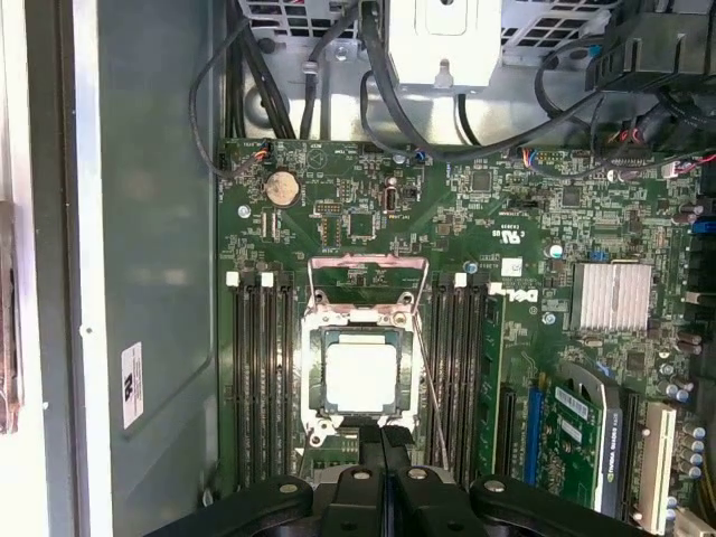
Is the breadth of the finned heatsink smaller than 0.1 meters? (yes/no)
yes
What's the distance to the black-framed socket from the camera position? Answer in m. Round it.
0.28 meters
